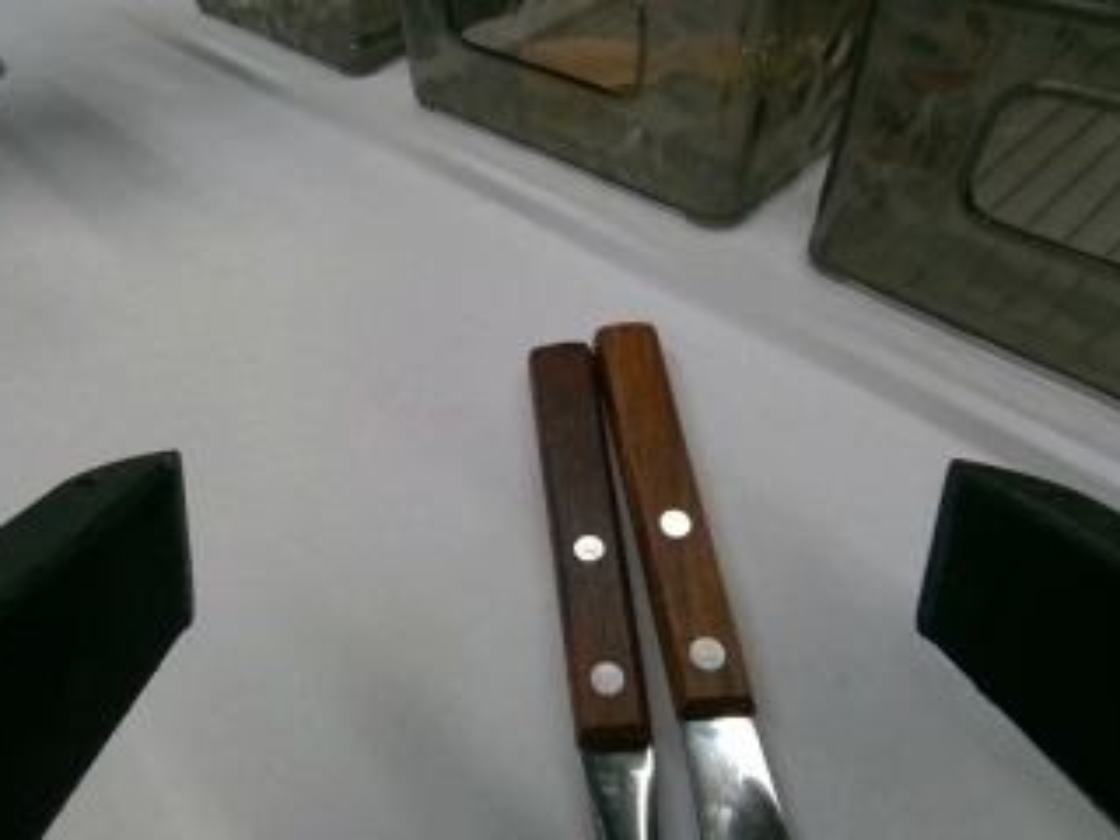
Query: Does a 3.2cm opening suffice to grasp the handle at (607, 680) across its width?
Result: yes
Query: What is the depth value of the handle at (607, 680)? (in cm) Round it.
Result: 13cm
